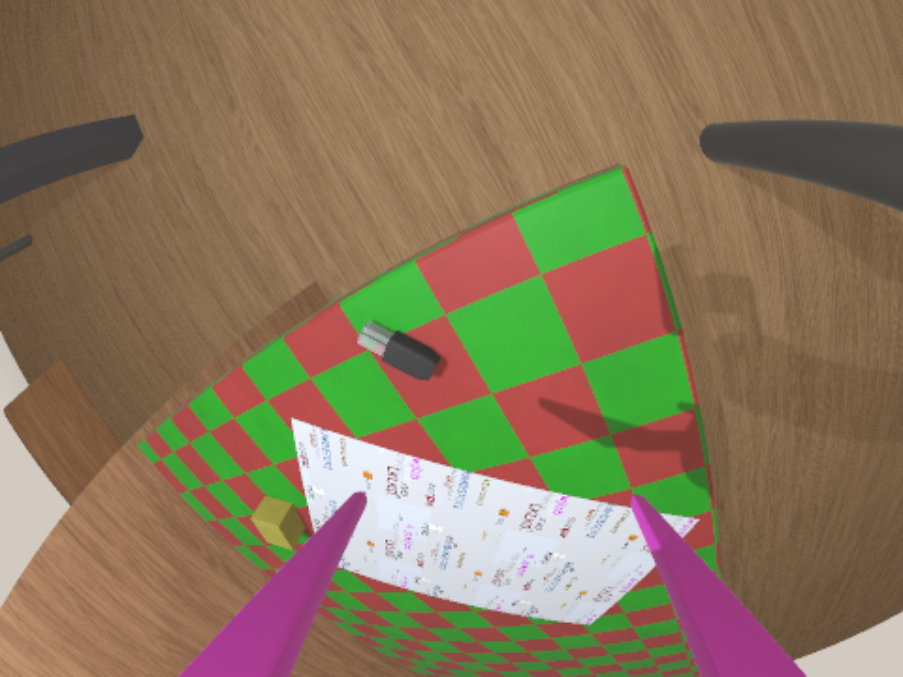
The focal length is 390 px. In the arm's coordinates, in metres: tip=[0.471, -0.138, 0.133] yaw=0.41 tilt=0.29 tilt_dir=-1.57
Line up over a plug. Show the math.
Plug: at (399, 350)
Spot straight below the gripper: (528, 316)
Gap right in the image ≈ -0.061 m
Gap up in the image ≈ -0.016 m
Image right, in the arm's axes = (cos(yaw), sin(yaw)) = (cos(0.41), sin(0.41)) = (0.917, 0.399)
Image up, in the arm's axes = (-sin(yaw), cos(yaw)) = (-0.399, 0.917)
Move = gap right * image right + gap up * image up = -0.061 * (0.917, 0.399) + (-0.016) * (-0.399, 0.917) = (-0.050, -0.039) m
Goal = tip + move = (0.471, -0.138) + (-0.050, -0.039) = (0.421, -0.177) m
Distance to move = sqrt((-0.050)^2 + (-0.039)^2) = 0.063 m
Lined up before moving (within 0.02 m)? 0.063 >= 0.02, so no
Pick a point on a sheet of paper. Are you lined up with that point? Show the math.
Sheet of paper: at (475, 533)
Spot straight below the gripper: (528, 316)
Gap right in the image ≈ -0.031 m
Gap up in the image ≈ -0.179 m
Image right, in the arm's axes = (cos(yaw), sin(yaw)) = (cos(0.41), sin(0.41)) = (0.917, 0.399)
Image up, in the arm's axes = (-sin(yaw), cos(yaw)) = (-0.399, 0.917)
Move = gap right * image right + gap up * image up = -0.031 * (0.917, 0.399) + (-0.179) * (-0.399, 0.917) = (0.043, -0.177) m
Goal = tip + move = (0.471, -0.138) + (0.043, -0.177) = (0.514, -0.315) m
Distance to move = sqrt(0.043^2 + (-0.177)^2) = 0.182 m
Lined up (within 0.02 m)? 0.182 >= 0.02, so no
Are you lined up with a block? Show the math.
Block: at (279, 521)
Spot straight below the gripper: (528, 316)
Gap right in the image ≈ -0.198 m
Gap up in the image ≈ -0.185 m
Image right, in the arm's axes = (cos(yaw), sin(yaw)) = (cos(0.41), sin(0.41)) = (0.917, 0.399)
Image up, in the arm's axes = (-sin(yaw), cos(yaw)) = (-0.399, 0.917)
Move = gap right * image right + gap up * image up = -0.198 * (0.917, 0.399) + (-0.185) * (-0.399, 0.917) = (-0.108, -0.249) m
Goal = tip + move = (0.471, -0.138) + (-0.108, -0.249) = (0.363, -0.387) m
Distance to move = sqrt((-0.108)^2 + (-0.249)^2) = 0.271 m
Lined up (within 0.02 m)? 0.271 >= 0.02, so no
